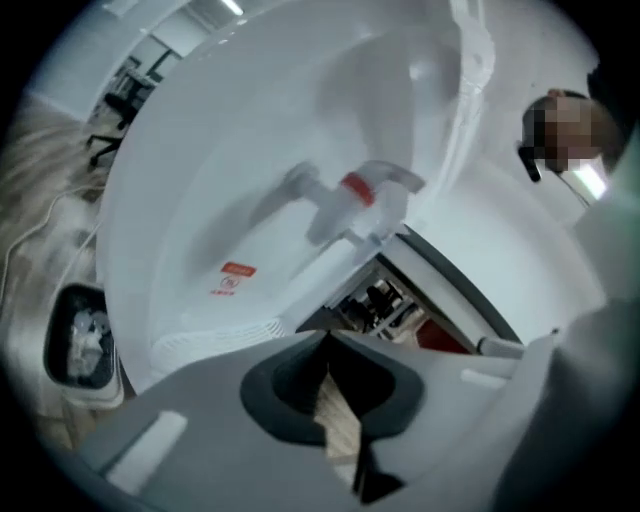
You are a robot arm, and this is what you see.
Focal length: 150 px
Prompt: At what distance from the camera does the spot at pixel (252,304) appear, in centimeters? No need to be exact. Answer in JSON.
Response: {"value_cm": 19}

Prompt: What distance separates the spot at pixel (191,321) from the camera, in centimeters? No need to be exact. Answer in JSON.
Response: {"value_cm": 13}

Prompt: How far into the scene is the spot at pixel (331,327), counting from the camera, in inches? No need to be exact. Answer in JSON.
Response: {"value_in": 43}

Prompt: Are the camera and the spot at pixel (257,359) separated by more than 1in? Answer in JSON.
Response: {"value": true}

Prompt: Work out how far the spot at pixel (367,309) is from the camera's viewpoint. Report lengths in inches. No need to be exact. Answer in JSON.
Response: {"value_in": 61}

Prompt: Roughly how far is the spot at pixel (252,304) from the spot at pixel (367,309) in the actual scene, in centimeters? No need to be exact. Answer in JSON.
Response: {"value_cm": 158}

